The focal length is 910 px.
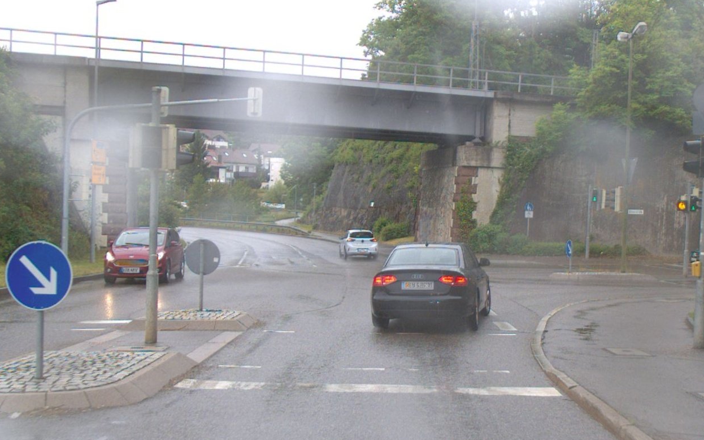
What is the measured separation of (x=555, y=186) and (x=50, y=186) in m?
24.2

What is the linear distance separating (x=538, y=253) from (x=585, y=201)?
3825 millimetres

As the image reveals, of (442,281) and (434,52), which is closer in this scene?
(442,281)

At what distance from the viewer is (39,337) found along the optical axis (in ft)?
45.5

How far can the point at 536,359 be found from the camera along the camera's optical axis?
11360 millimetres

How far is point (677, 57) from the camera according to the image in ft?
141

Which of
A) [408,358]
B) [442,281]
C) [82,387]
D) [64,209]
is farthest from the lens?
[64,209]

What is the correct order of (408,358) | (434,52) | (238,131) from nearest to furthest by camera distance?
(408,358) → (238,131) → (434,52)

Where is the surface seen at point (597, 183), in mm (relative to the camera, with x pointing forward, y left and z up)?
(44546, -12158, 1755)

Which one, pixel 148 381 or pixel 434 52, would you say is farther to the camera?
pixel 434 52

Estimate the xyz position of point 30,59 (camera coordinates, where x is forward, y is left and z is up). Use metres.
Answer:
(43.42, 14.78, 7.05)

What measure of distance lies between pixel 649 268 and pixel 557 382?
29046 mm

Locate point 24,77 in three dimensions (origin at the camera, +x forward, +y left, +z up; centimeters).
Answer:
(4379, 1521, 631)

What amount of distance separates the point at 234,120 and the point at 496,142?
44.6 ft

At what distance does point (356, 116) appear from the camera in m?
47.8

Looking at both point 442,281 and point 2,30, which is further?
point 2,30

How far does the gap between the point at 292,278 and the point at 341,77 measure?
708 inches

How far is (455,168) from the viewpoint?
160 ft

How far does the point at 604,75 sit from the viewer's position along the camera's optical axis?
4236 cm

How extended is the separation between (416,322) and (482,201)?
34.4 meters

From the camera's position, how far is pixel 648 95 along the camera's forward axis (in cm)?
4205

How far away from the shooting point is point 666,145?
43.4 m

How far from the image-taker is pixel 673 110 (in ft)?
138
